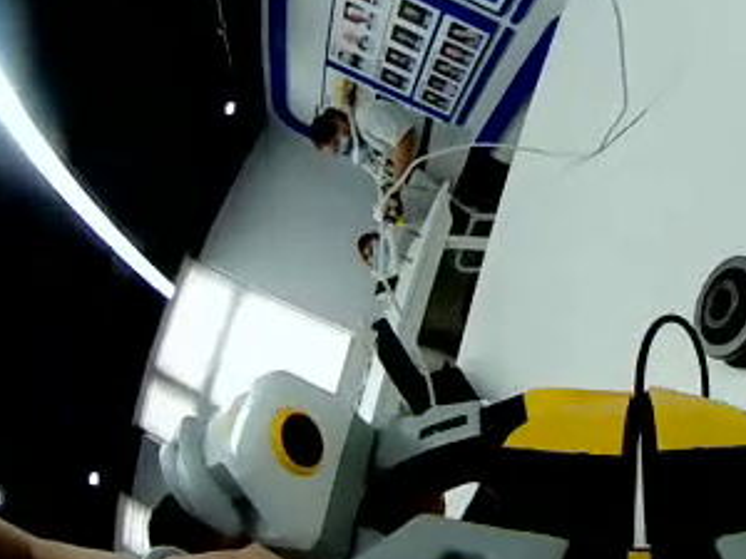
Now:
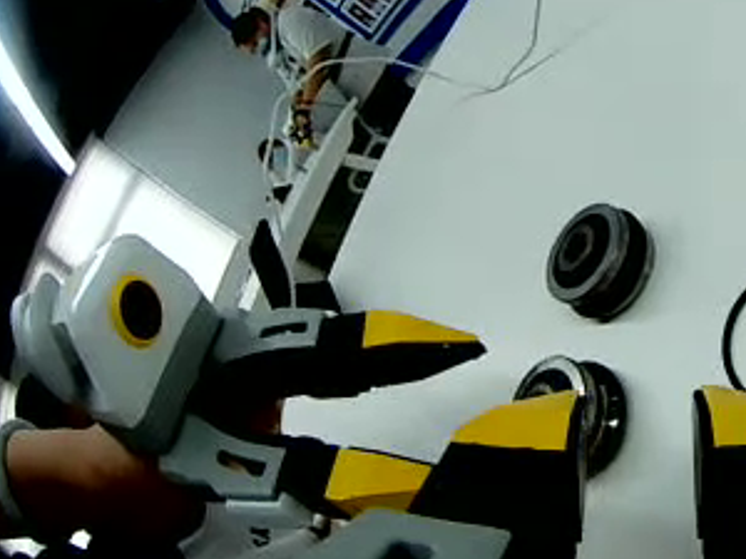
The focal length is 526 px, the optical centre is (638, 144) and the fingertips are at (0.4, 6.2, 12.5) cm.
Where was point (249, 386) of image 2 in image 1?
[414, 491]
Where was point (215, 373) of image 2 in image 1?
[379, 481]
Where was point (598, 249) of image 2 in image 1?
[744, 302]
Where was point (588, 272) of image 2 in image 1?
[738, 326]
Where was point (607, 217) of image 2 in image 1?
out of view
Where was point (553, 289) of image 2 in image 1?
[704, 347]
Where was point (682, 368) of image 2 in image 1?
out of view
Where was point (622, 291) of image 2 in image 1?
out of view
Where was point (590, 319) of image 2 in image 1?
[745, 369]
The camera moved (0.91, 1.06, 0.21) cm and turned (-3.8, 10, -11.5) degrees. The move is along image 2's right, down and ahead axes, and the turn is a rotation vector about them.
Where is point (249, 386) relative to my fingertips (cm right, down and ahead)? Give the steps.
In image 1: (414, 491)
Lens distortion: too large to triangulate
Depth ≈ 15.5 cm
Right of the camera ≈ -16.0 cm
Down from the camera ≈ 9.9 cm
From the fingertips = (right, down, depth) - fingertips = (-16.0, 9.9, 15.5) - (0.4, 6.2, 12.5) = (-16.4, 3.7, 3.0) cm
Would closing now pinch that exact spot? no
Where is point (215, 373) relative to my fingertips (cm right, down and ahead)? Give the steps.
In image 1: (379, 481)
Lens distortion: too large to triangulate
Depth ≈ 14.6 cm
Right of the camera ≈ -17.2 cm
Down from the camera ≈ 9.3 cm
From the fingertips = (right, down, depth) - fingertips = (-17.2, 9.3, 14.6) - (0.4, 6.2, 12.5) = (-17.6, 3.1, 2.1) cm
Would closing now pinch that exact spot? no
